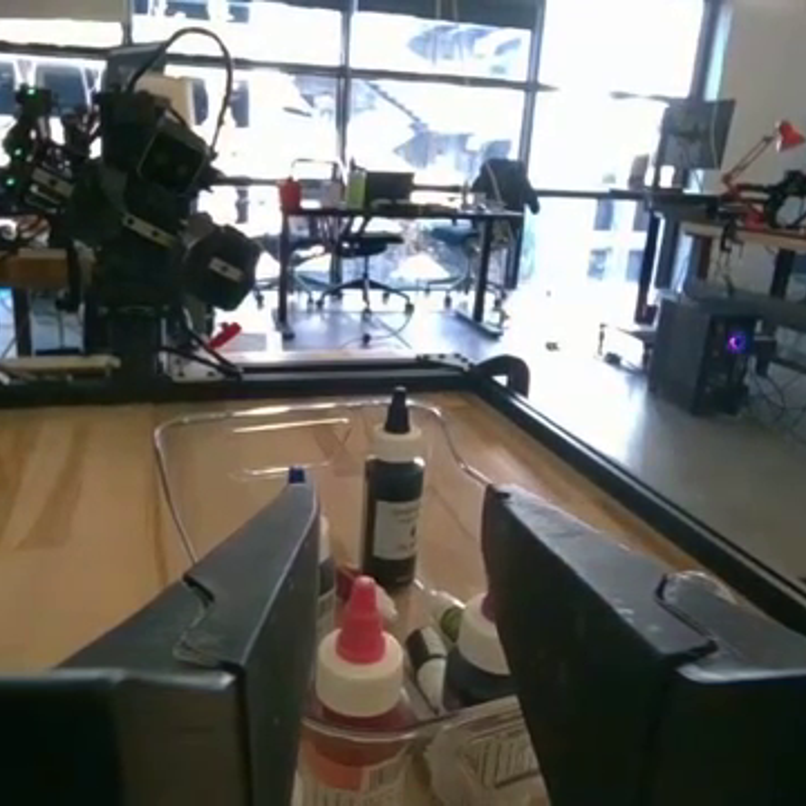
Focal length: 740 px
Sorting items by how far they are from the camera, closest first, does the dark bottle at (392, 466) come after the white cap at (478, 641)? yes
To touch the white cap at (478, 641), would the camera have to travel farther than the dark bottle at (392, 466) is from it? no
